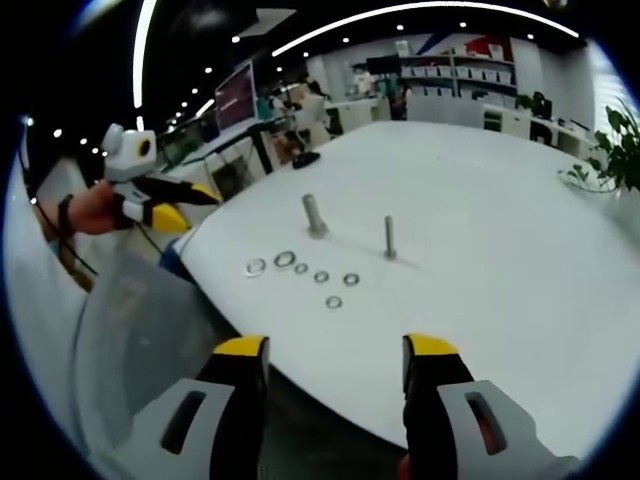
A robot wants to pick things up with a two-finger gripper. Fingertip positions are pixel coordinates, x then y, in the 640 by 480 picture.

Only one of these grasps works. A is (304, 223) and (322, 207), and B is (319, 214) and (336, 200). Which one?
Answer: A

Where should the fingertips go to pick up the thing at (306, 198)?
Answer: [[303, 216], [323, 212]]

